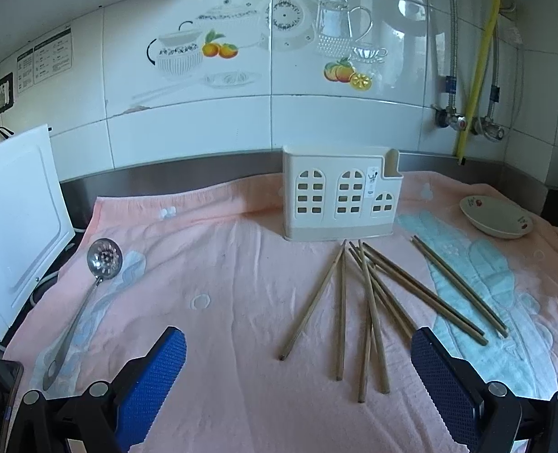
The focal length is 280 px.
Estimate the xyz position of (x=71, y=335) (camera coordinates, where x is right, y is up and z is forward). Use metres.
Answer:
(-0.264, -0.127, 0.258)

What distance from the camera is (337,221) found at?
0.43m

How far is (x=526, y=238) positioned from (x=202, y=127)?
69.6 cm

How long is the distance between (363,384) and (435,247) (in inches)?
11.86

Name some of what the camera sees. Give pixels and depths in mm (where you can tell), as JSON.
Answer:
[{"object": "pink towel", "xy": [227, 411], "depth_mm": 199}, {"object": "white plastic utensil holder", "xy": [340, 197], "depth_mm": 415}, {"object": "white shallow bowl", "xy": [497, 216], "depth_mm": 496}, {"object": "steel slotted ladle", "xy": [82, 302], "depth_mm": 312}, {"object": "white appliance", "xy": [1, 230]}]

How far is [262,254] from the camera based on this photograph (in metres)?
0.41

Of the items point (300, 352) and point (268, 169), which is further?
point (268, 169)

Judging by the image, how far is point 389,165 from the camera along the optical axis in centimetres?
44.8

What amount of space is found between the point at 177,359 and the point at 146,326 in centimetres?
22.4

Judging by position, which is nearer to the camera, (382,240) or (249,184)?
(382,240)

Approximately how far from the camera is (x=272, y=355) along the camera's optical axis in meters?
0.26

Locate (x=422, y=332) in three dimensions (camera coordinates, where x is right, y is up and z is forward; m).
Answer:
(0.056, -0.041, 0.093)

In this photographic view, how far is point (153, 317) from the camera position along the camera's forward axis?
298 millimetres

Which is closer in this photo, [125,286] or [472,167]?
[125,286]

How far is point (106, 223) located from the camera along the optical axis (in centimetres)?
48.8

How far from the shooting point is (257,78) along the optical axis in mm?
464

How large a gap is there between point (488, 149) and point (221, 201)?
68.4 centimetres

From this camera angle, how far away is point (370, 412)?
0.632 feet
